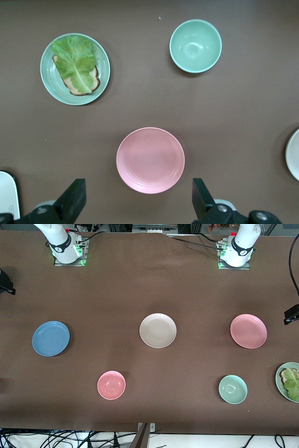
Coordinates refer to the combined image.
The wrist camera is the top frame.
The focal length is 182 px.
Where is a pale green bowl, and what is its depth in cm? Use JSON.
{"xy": [195, 45], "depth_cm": 50.4}
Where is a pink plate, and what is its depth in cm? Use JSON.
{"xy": [150, 160], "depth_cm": 54.8}
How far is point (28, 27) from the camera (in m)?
0.531
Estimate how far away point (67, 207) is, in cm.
11.8
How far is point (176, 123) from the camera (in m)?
0.538
